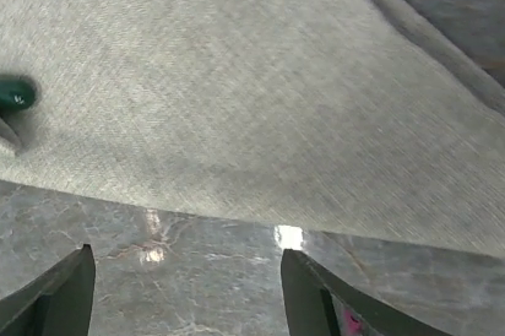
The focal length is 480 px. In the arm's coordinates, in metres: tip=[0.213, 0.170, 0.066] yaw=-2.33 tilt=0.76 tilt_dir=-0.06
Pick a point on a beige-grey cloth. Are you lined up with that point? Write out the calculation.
Beige-grey cloth: at (211, 54)
Going straight down, the gripper lands at: (258, 210)
Error right in the picture ≈ -0.021 m
Error up in the picture ≈ 0.060 m
Picture right, in the arm's axes = (cos(yaw), sin(yaw)) = (cos(-2.33), sin(-2.33)) = (-0.688, -0.725)
Picture up, in the arm's axes = (-sin(yaw), cos(yaw)) = (0.725, -0.688)
Move = error right × picture right + error up × picture up = -0.021 × (-0.688, -0.725) + 0.060 × (0.725, -0.688) = (0.058, -0.026) m
Target = tip + move = (0.213, 0.170) + (0.058, -0.026) = (0.271, 0.144) m
Length of the move = √(0.058² + (-0.026)²) = 0.064 m
Lined up (within 0.02 m)? 0.064 ≥ 0.02, so no
